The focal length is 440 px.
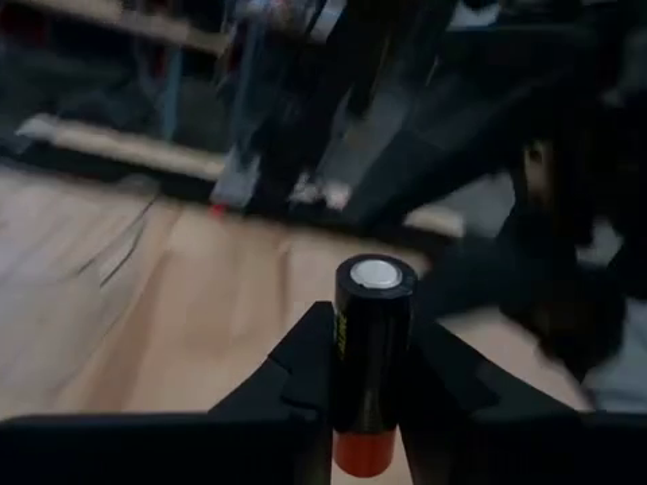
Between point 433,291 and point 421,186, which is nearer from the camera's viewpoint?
point 421,186

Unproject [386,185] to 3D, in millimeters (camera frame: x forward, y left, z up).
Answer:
(133, -19, 17)

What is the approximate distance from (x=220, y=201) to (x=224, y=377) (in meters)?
0.292

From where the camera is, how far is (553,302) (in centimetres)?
16.6

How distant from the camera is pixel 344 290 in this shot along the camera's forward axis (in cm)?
7.7

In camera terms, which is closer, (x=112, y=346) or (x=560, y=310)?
(x=560, y=310)

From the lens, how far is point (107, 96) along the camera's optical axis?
3014 millimetres

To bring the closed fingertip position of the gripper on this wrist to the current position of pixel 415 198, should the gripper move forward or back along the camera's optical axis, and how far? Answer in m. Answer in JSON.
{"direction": "forward", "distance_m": 0.021}

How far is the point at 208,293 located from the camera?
17.66 inches

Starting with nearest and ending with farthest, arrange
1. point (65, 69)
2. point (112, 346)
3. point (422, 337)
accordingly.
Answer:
point (422, 337) → point (112, 346) → point (65, 69)

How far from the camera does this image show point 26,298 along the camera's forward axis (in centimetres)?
37.5

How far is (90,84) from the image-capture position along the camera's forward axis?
2983 millimetres

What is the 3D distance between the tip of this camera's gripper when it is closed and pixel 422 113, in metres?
0.075

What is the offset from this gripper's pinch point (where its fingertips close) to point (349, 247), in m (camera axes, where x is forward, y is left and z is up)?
(0.505, -0.028, 0.013)

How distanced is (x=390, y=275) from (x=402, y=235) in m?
0.582

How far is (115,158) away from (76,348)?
36.5 cm

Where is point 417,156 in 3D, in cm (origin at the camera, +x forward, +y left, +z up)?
(13.4, -2.9, 2.6)

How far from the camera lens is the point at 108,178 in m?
0.577

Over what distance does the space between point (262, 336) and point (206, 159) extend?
0.394 m

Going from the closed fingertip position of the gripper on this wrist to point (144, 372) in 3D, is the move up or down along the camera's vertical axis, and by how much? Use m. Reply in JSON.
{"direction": "down", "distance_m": 0.084}

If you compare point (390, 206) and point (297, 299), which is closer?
point (390, 206)

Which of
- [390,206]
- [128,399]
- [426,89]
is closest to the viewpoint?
[390,206]

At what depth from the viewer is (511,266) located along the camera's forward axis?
0.172 metres

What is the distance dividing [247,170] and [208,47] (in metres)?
2.176

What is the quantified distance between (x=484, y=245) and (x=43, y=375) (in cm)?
32.1

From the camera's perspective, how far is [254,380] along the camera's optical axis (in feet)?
0.219

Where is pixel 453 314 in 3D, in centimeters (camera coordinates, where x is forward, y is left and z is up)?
(16.0, -4.7, -2.6)
